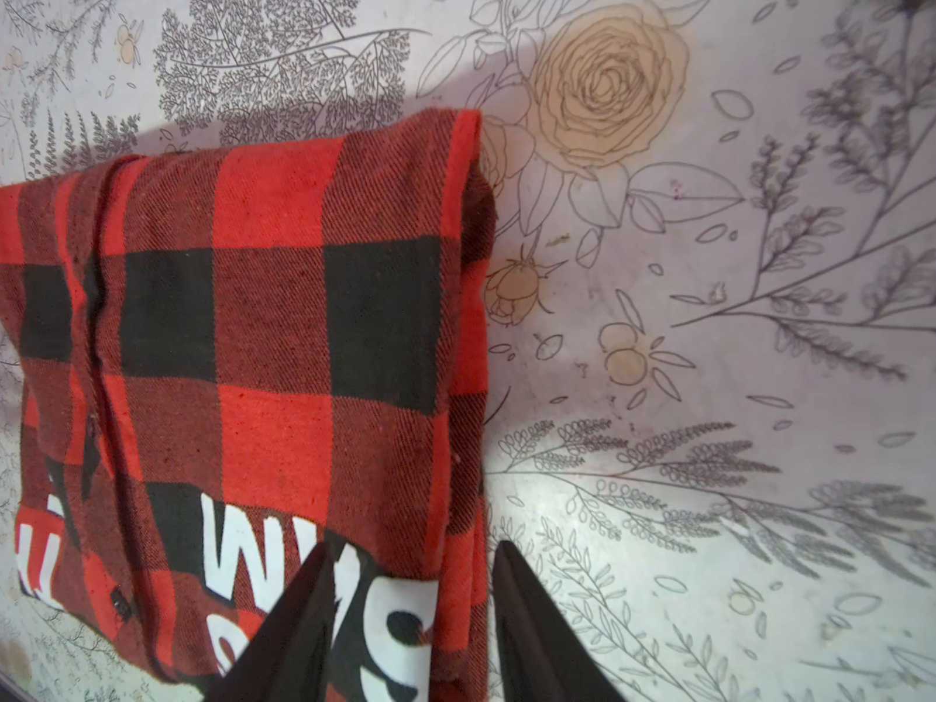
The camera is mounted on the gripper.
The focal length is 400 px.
[request] which way in the cam pic up or down so the jaws face the floral table cover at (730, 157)
Answer in JSON.
[reply] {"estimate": "up"}
[request] How far past the fingertips, in the pointing direction, is the floral table cover? Give it in inches. Answer in JSON.
[reply] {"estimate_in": 1.7}
[request] The floral table cover — left of the gripper or not? Answer in JSON.
[reply] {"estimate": false}
